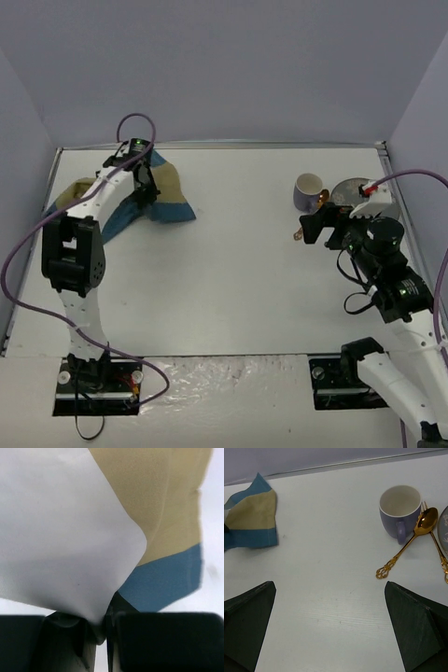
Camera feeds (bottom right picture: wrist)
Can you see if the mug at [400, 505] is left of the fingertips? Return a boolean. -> False
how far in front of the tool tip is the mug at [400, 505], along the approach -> 26.9 cm
